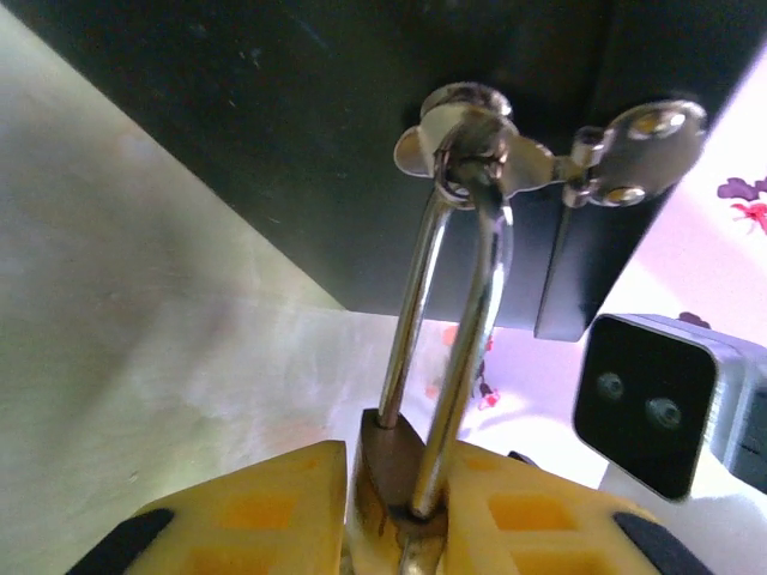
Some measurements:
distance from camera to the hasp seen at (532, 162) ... 2.2 in
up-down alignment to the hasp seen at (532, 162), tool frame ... 2.3 in up
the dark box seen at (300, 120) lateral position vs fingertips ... 0.5 in left
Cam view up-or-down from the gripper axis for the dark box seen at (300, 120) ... up
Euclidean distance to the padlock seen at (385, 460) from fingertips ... 0.6 in
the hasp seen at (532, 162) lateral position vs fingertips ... 0.7 in right
